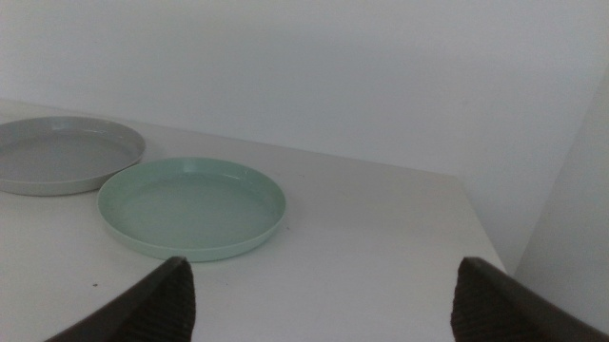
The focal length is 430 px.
How distant is the green bowl at (190, 206) from the gripper fingertips? Report lengths in cm.

35.8

